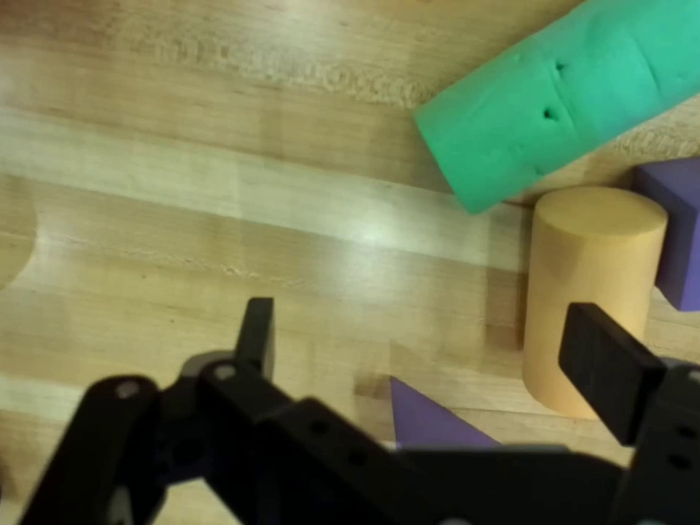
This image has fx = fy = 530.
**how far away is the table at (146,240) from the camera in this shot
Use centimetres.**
Roughly 20.6 centimetres from the viewpoint.

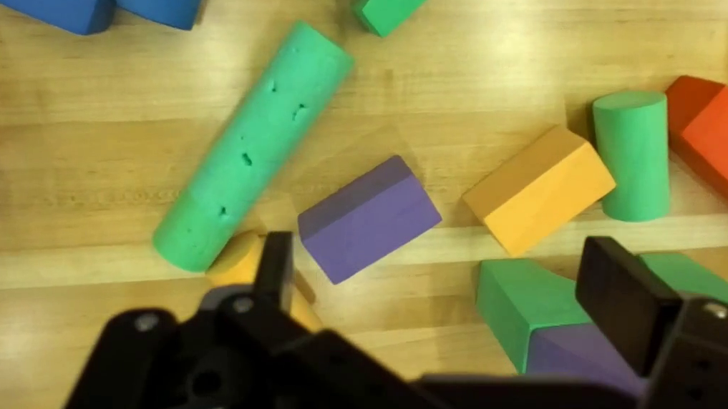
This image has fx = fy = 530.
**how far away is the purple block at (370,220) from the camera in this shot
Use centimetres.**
Roughly 29.6 centimetres from the viewpoint.

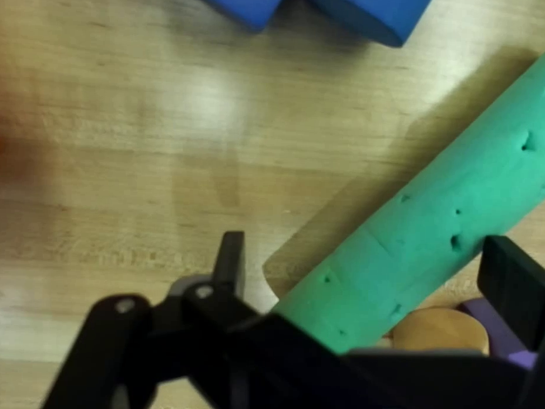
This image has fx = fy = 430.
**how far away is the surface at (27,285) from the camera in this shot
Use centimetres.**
Roughly 18.9 centimetres from the viewpoint.

